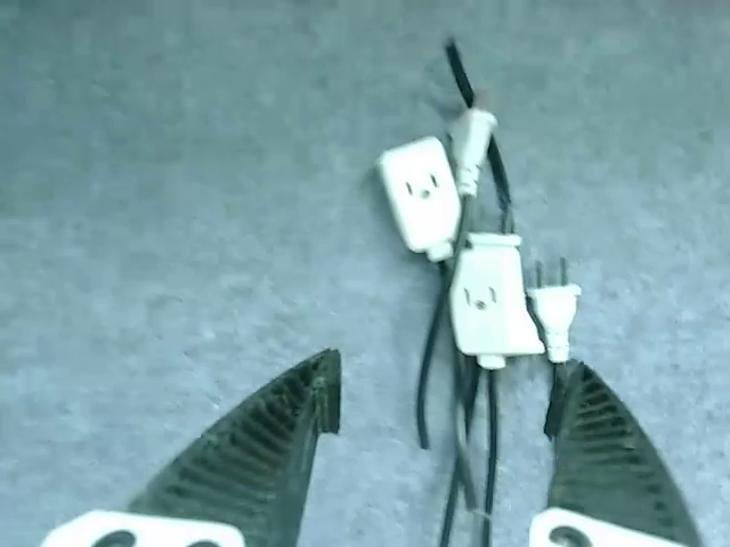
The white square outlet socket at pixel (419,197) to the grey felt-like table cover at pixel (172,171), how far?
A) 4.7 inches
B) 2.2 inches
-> A) 4.7 inches
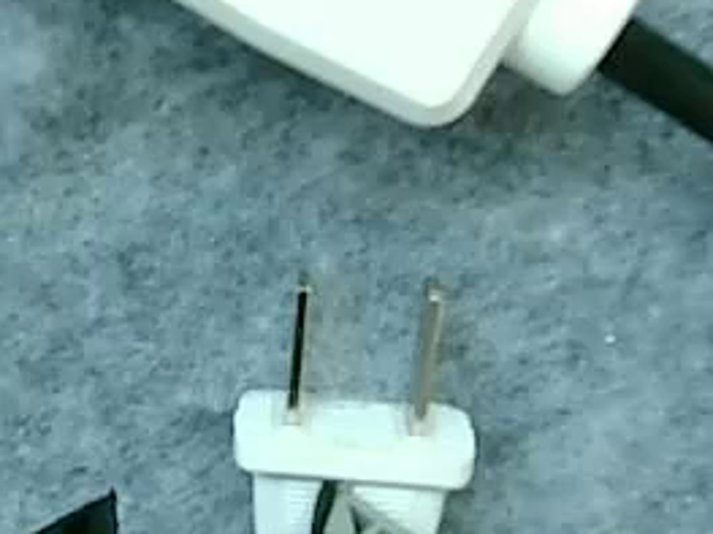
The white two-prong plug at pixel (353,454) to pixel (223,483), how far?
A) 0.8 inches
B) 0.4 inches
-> A) 0.8 inches
